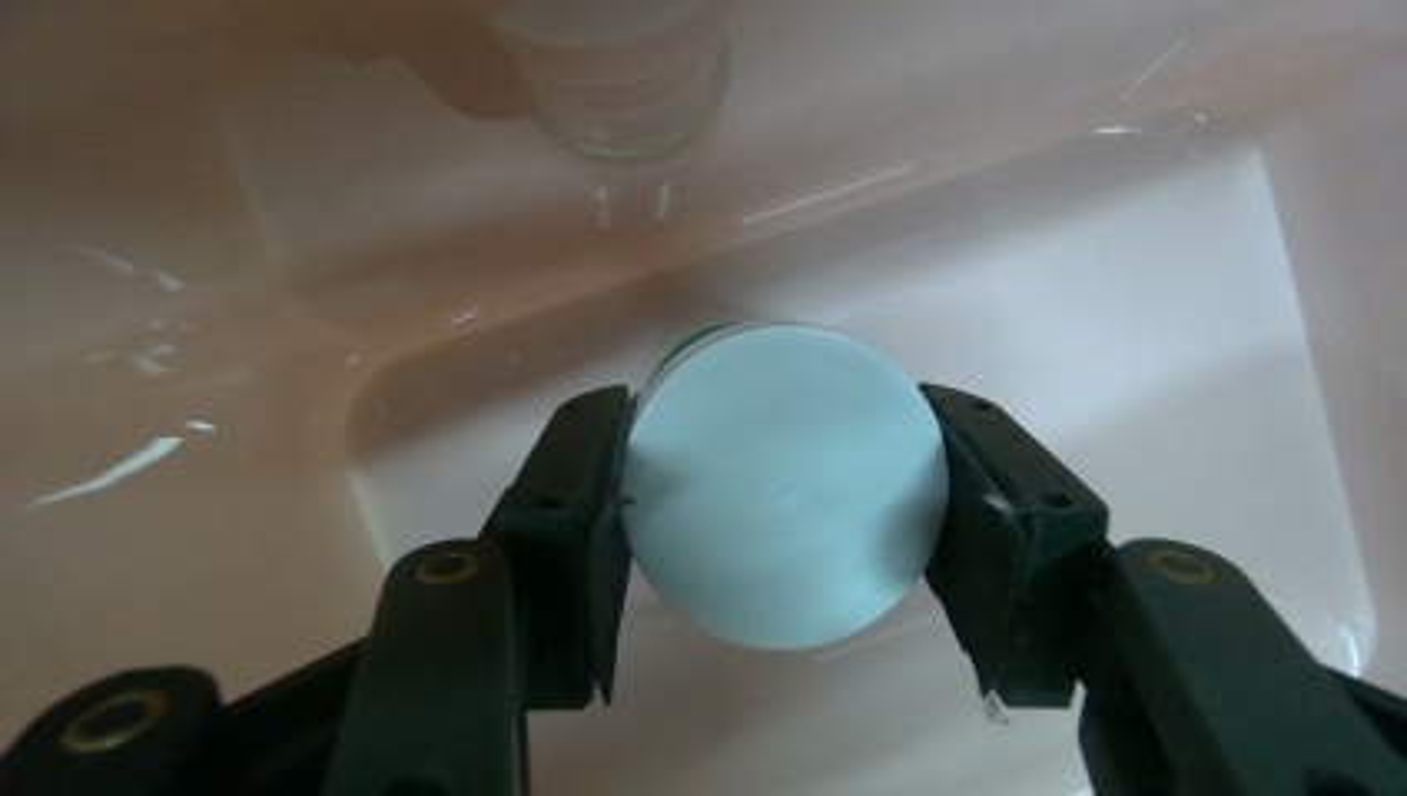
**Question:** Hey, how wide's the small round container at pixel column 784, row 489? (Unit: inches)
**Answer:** 1.5 in

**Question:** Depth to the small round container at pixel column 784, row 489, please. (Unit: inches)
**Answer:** 3.4 in

